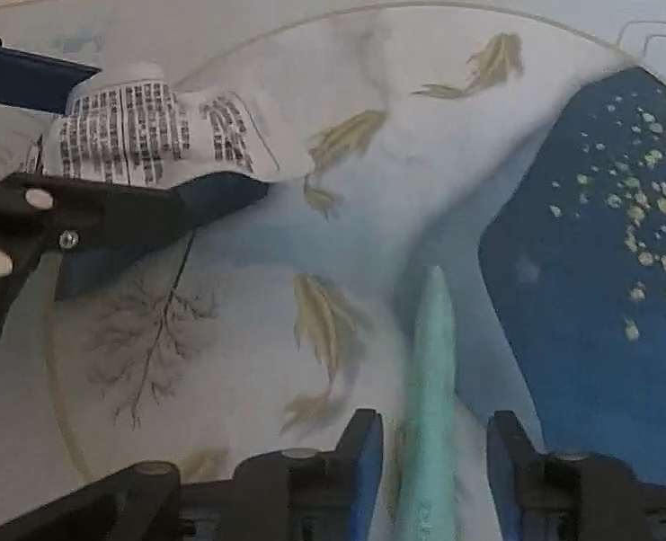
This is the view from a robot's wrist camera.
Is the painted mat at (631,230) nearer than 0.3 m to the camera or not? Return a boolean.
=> True
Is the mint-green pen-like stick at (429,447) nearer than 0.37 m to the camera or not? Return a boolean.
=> True
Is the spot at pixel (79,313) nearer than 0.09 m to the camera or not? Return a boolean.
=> False
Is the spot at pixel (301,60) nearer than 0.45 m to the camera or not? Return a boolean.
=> True
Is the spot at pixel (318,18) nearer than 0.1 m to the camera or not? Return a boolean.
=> False
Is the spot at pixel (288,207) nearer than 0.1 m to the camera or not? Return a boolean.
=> False
